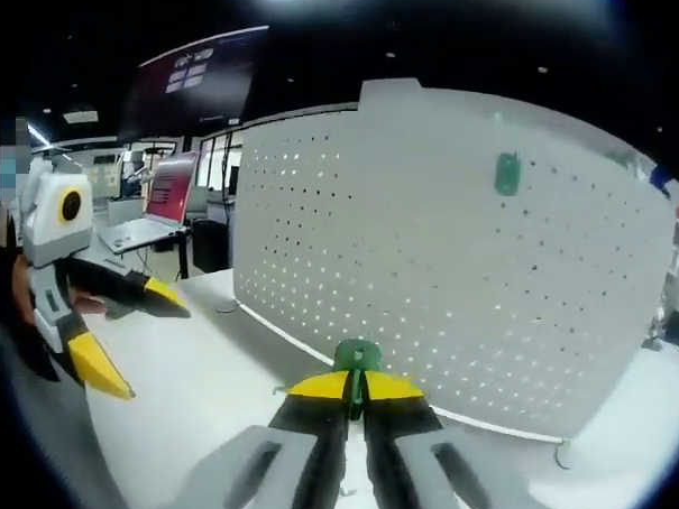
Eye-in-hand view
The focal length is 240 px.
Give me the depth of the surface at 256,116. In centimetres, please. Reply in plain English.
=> That's 406.4 cm.
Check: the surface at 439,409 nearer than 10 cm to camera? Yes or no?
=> no
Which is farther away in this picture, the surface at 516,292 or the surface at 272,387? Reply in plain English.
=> The surface at 272,387.
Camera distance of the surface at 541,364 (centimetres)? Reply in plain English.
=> 17.6 cm.
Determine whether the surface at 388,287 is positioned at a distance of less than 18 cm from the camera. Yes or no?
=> no
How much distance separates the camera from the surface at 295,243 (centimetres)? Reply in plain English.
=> Close to 35.6 cm.
